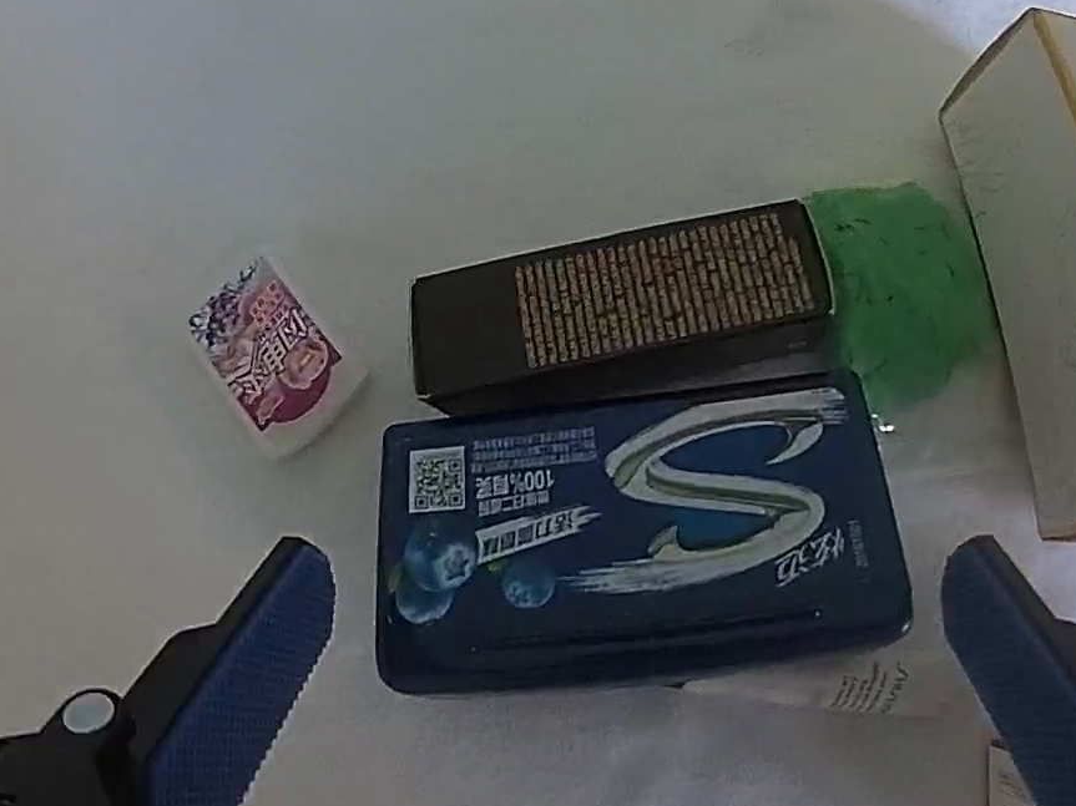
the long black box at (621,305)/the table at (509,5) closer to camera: the long black box
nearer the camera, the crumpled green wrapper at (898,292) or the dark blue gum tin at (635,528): the dark blue gum tin
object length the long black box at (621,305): 7.8 cm
